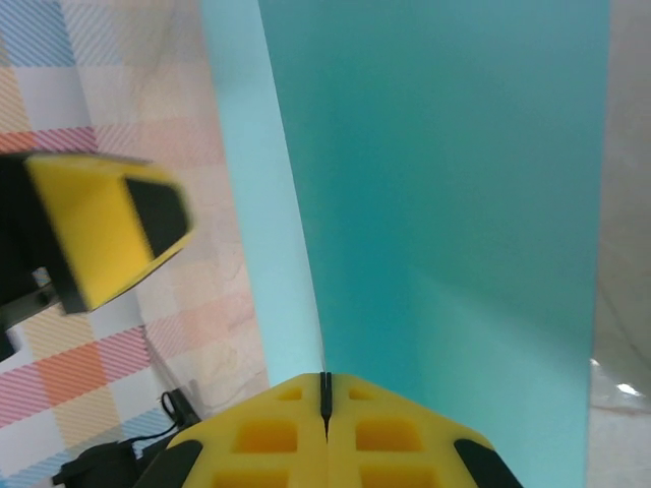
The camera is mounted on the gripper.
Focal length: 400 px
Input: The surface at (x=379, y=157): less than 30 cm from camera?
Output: yep
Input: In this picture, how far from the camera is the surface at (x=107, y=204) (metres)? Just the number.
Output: 0.128
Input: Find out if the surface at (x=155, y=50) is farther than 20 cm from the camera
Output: yep
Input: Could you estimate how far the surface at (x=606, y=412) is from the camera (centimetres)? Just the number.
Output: 8.5
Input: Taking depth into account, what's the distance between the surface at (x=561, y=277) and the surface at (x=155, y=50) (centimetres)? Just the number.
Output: 27.9
